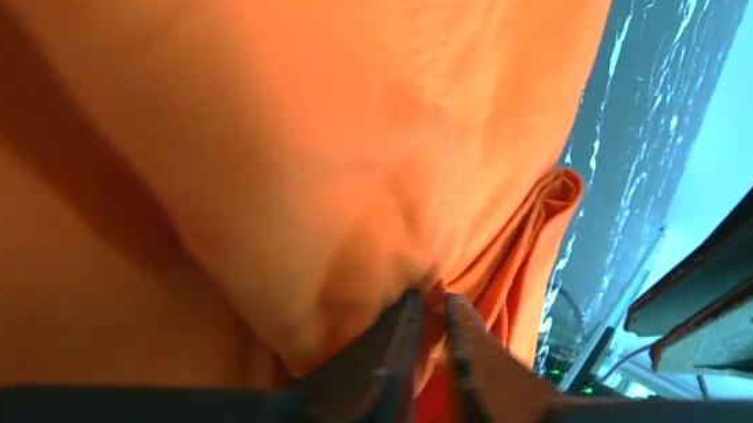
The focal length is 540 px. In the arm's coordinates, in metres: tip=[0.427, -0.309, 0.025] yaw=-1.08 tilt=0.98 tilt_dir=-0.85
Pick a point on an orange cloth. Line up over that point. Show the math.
Orange cloth: at (281, 114)
Going straight down, the gripper lands at: (426, 301)
Gap right in the picture ~ -0.036 m
Gap up in the picture ~ 0.070 m
Picture right, in the arm's axes = (cos(yaw), sin(yaw)) = (cos(-1.08), sin(-1.08)) = (0.471, -0.882)
Picture up, in the arm's axes = (-sin(yaw), cos(yaw)) = (0.882, 0.471)
Move = gap right * picture right + gap up * picture up = -0.036 * (0.471, -0.882) + 0.070 * (0.882, 0.471) = (0.045, 0.065) m
Goal = tip + move = (0.427, -0.309) + (0.045, 0.065) = (0.472, -0.244) m
Distance to move = sqrt(0.045**2 + 0.065**2) = 0.079 m
Already lined up (within 0.02 m)? 0.079 >= 0.02, so no
